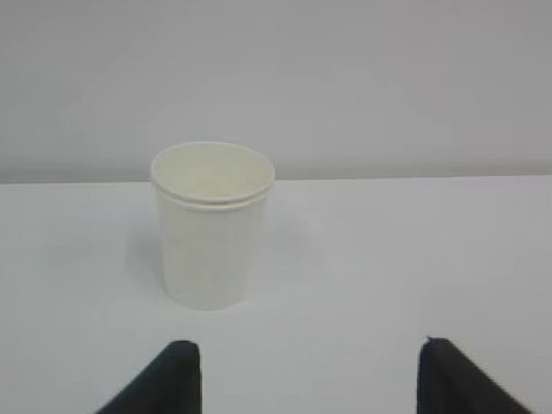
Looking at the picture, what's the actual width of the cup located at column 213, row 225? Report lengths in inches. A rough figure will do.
About 2 inches, judging by the image.
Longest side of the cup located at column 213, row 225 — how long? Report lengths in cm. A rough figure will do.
Roughly 10 centimetres at its longest.
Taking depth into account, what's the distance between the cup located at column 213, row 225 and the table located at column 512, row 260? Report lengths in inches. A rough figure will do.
That's roughly 10 inches.
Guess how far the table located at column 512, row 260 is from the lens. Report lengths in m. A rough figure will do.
Roughly 0.45 metres from the viewpoint.
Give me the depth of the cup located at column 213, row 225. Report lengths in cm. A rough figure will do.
The cup located at column 213, row 225 sits about 32 centimetres away.
